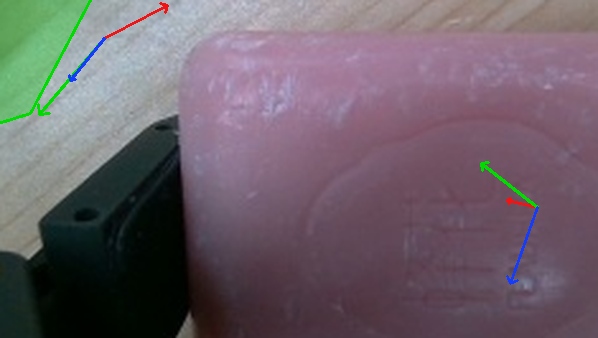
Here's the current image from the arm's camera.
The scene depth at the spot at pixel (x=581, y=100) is 0.057m.
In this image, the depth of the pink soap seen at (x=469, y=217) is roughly 0.062m.
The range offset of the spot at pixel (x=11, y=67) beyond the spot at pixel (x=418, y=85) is 0.048m.
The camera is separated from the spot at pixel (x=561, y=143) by 0.058m.
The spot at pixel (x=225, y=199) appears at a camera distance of 0.068m.
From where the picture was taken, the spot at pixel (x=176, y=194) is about 0.080m away.
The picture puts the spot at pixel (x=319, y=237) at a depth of 0.066m.
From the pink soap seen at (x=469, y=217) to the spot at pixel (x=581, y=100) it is 0.018m.
